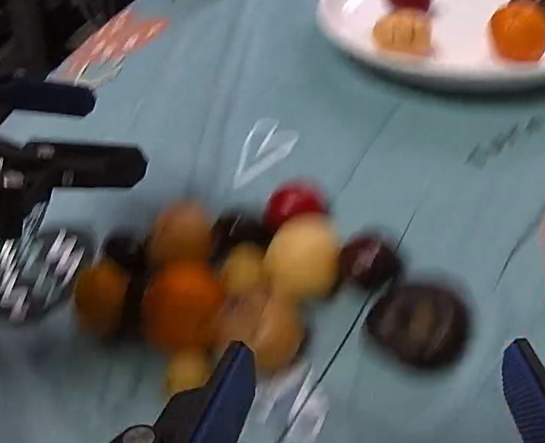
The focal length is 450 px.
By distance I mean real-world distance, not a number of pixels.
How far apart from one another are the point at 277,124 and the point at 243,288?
0.453ft

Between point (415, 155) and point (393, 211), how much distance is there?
0.04 metres

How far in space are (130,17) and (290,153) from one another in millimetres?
381

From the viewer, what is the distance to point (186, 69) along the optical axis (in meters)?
0.40

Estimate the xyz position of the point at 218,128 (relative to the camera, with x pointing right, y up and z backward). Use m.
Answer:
(-0.042, 0.068, -0.330)

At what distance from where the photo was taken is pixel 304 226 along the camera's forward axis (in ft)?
0.72

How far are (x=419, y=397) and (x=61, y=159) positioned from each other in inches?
6.94

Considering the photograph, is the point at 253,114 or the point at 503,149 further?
the point at 253,114

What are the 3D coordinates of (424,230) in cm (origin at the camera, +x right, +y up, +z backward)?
(8.0, -0.5, -22.6)

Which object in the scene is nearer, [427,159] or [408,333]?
[408,333]

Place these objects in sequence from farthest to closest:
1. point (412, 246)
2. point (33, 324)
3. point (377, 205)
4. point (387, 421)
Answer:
point (33, 324), point (377, 205), point (412, 246), point (387, 421)

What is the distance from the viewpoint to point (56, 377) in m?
0.25

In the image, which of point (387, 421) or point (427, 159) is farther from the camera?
point (427, 159)

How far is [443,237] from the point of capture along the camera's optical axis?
220 millimetres

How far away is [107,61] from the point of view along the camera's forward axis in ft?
1.55

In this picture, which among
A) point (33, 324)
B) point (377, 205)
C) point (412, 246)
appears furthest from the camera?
point (33, 324)

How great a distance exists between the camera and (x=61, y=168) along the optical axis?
150mm

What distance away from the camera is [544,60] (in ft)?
0.87

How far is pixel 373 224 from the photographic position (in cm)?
23.9

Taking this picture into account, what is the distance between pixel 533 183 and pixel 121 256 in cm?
24.3

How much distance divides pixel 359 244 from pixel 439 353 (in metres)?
0.07

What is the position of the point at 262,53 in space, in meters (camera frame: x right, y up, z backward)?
(-0.014, 0.146, -0.376)

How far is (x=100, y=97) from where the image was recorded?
42.7 cm
